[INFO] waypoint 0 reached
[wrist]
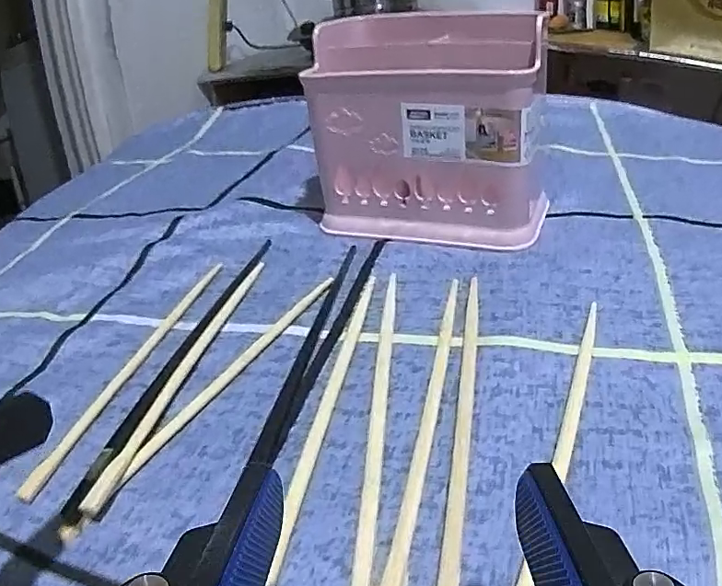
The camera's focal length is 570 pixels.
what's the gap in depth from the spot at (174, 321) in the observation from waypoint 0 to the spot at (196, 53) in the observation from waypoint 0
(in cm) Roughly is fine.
~107 cm
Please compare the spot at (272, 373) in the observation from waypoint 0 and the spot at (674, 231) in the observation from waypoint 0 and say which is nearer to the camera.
the spot at (272, 373) in the observation from waypoint 0
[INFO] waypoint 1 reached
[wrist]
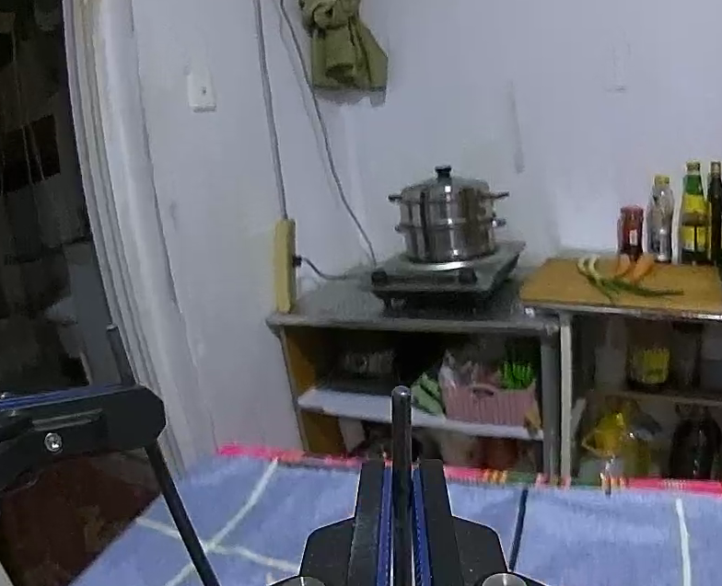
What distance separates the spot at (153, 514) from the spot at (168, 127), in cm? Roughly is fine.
~87 cm
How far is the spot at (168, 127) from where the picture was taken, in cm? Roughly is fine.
~119 cm
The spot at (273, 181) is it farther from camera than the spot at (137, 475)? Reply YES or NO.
NO
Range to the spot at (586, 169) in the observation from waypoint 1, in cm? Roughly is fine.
~143 cm
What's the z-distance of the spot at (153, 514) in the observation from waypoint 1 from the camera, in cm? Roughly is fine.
~63 cm
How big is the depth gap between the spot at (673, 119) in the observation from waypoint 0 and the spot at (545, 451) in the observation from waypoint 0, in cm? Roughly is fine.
~36 cm
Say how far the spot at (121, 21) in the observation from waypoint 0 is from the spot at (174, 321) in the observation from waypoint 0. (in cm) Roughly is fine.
~116 cm
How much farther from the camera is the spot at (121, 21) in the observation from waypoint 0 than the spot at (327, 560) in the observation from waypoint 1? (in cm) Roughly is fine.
105 cm
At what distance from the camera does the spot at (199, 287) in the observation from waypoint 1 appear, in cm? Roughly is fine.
~128 cm
